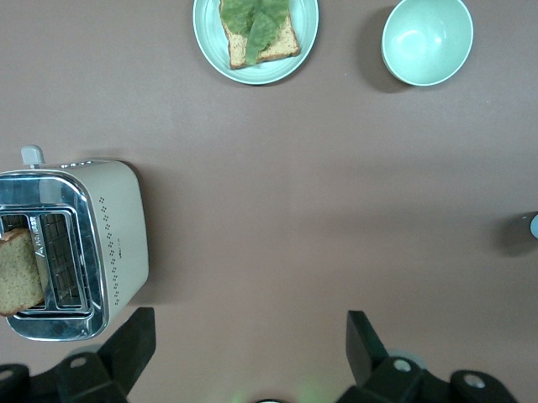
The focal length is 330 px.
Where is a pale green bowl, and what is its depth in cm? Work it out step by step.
Pixel: (428, 39)
Edge pixels: (382, 43), (472, 43)
Size in pixels = 472 - 382 = 90 px
Physical size: about 13.3 cm
Depth = focal length * physical size / size in pixels = 330 * 13.3 / 90 = 48.8 cm
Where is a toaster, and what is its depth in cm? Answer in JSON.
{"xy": [118, 243], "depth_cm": 49.6}
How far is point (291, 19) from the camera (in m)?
0.522
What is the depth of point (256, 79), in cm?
53.9
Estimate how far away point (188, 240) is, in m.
0.618
